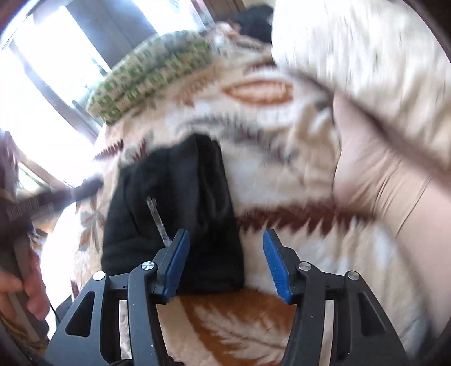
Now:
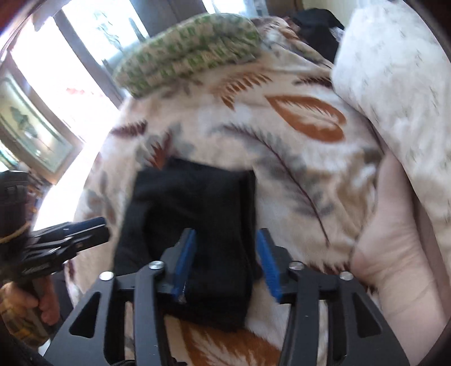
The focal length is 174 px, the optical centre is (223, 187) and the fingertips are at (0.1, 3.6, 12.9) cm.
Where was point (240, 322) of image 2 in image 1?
[241, 283]
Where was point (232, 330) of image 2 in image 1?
[235, 291]
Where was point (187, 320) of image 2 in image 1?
[189, 295]
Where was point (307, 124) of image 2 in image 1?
[259, 98]
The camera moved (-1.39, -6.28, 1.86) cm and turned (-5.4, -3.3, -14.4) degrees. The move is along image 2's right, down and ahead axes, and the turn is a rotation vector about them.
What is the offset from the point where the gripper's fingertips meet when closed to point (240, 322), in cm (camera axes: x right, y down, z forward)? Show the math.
Same point in image 1: (241, 283)
Lens distortion: too large to triangulate
Estimated depth ≈ 13.3 cm
Right of the camera ≈ 1.6 cm
Down from the camera ≈ 13.4 cm
From the fingertips = (right, down, depth) − fingertips = (1.6, 13.4, 13.3) − (0.1, 3.6, 12.9) = (1.5, 9.8, 0.4) cm
Between the fingers? no
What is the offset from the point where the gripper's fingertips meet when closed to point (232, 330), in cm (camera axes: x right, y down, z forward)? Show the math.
Same point in image 1: (235, 291)
Lens distortion: too large to triangulate
Estimated depth ≈ 12.9 cm
Right of the camera ≈ 0.8 cm
Down from the camera ≈ 14.3 cm
From the fingertips = (right, down, depth) − fingertips = (0.8, 14.3, 12.9) − (0.1, 3.6, 12.9) = (0.7, 10.7, 0.0) cm
Between the fingers? no
